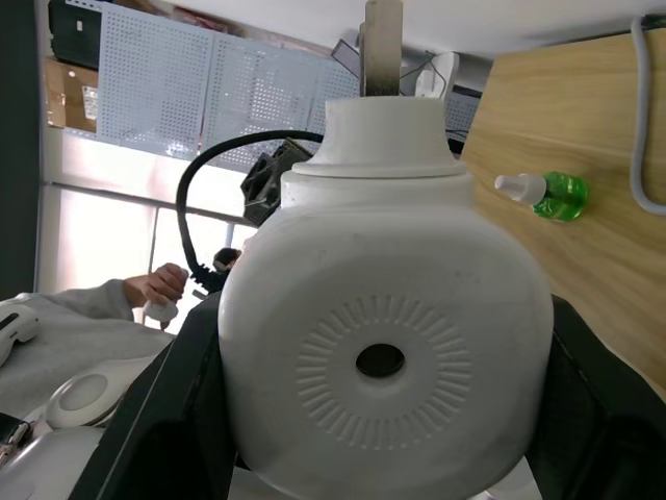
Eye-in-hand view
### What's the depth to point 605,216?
Approximately 14.3 inches.

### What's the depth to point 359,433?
Approximately 2.8 inches.

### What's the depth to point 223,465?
Approximately 2.7 inches.

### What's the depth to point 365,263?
Approximately 2.5 inches.

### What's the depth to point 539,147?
Approximately 18.8 inches.

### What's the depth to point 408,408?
Approximately 2.7 inches.

